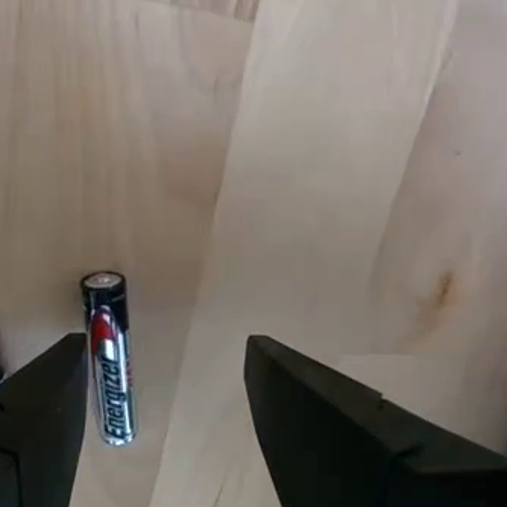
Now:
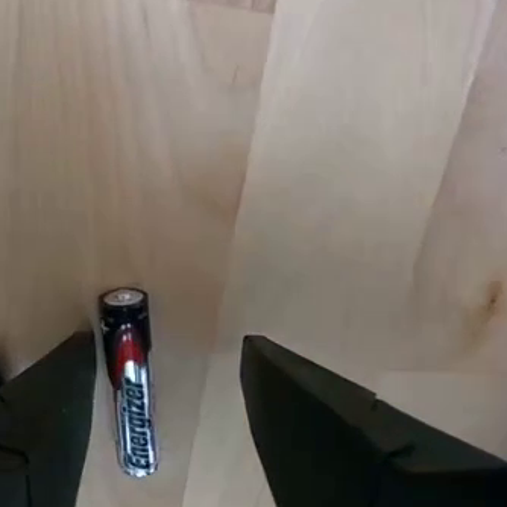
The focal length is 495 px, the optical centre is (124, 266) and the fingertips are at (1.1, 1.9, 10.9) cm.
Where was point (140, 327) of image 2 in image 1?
[117, 309]
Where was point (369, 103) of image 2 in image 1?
[339, 107]
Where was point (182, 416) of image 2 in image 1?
[159, 391]
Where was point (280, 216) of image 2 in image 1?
[254, 208]
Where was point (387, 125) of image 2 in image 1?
[355, 127]
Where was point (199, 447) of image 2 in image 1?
[176, 419]
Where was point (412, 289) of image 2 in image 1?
[372, 279]
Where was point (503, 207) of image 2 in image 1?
[455, 206]
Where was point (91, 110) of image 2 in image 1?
[84, 107]
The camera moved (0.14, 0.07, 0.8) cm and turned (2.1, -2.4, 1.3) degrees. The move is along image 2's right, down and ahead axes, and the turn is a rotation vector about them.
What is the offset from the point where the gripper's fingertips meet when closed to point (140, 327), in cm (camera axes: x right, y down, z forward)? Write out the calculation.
Same point in image 1: (117, 309)
Lens distortion: small
Corrected for the turn = (117, 309) rotated by (-2.1, 2.4, -1.3) degrees = (139, 327)
Shift in x = 139 − 140 = -1 px, too small to triangulate
Estimated depth ≈ 10.1 cm
Right of the camera = (x − centre x) × depth / focal length = (140 − 124) × 10.1 / 495 = 0.3 cm
Down from the camera = (y − centre y) × depth / focal length = (327 − 266) × 10.1 / 495 = 1.2 cm
Offset = (right, down, depth) − fingertips = (0.3, 1.2, 10.1) − (1.1, 1.9, 10.9) = (-0.8, -0.7, -0.8) cm
Would the fingertips close on that exact spot? yes
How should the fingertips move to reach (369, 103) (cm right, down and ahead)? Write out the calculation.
Same point in image 1: (339, 107)
Lens distortion: small
Corrected for the turn = (339, 107) rotated by (-2.1, 2.4, -1.3) degrees = (358, 119)
Shift in y = 119 − 103 = 16 px
Pixels from centre = 119 − 266 = -147 px
Depth = (focal length × move down − pixels from centre × move ahead) / shift = (495 × 0.07 − (-147) × 0.8) / 16 = (34.65 − (-117.6)) / 16 = 152.25 / 16 = 9.5 cm
Right of the camera = (x − centre x) × depth / focal length = (369 − 124) × 9.5 / 495 = 4.7 cm
Down from the camera = (y − centre y) × depth / focal length = (103 − 266) × 9.5 / 495 = -3.1 cm
Offset = (right, down, depth) − fingertips = (4.7, -3.1, 9.5) − (1.1, 1.9, 10.9) = (3.6, -5.0, -1.4) cm
Would the fingertips close on that exact spot? no
